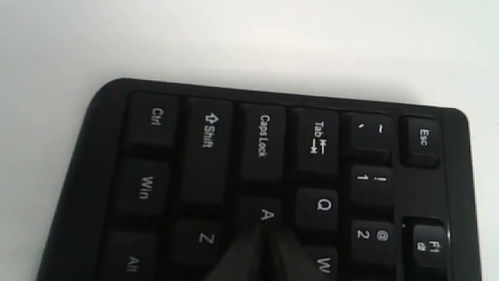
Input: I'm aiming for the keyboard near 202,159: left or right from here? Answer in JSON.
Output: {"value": "left"}
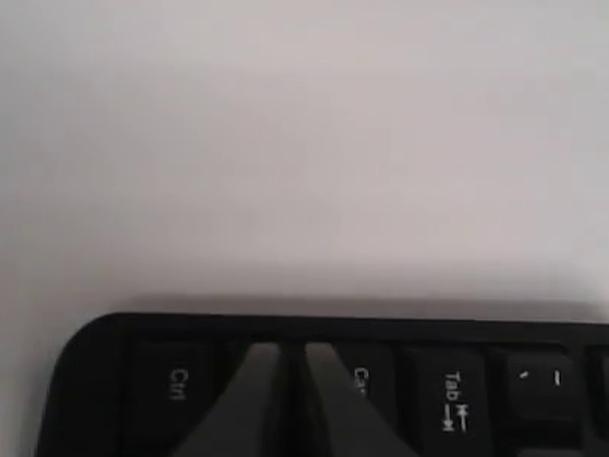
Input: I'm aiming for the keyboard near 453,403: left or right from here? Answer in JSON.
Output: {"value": "right"}
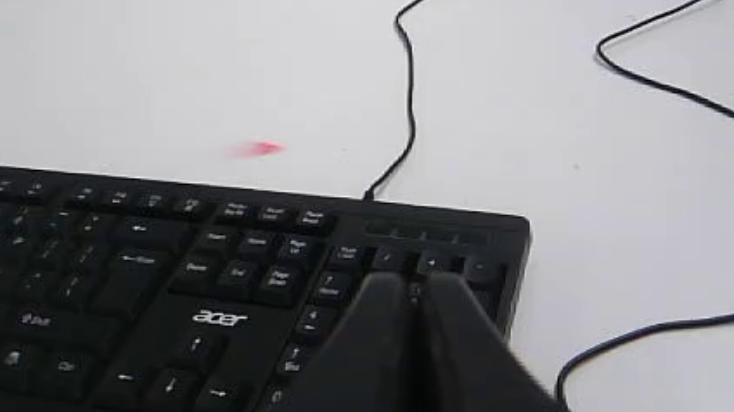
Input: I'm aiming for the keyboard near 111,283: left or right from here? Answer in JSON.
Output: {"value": "left"}
